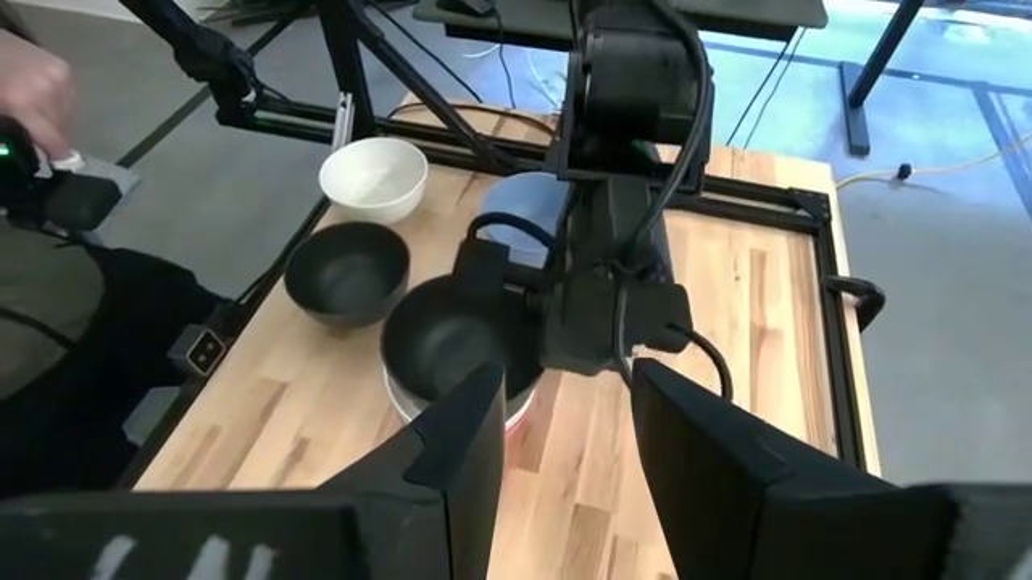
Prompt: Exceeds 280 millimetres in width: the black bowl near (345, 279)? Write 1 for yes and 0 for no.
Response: 0

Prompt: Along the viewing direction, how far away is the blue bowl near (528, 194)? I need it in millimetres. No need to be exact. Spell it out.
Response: Seven hundred sixty-three millimetres.

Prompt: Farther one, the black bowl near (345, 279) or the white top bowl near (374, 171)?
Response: The white top bowl.

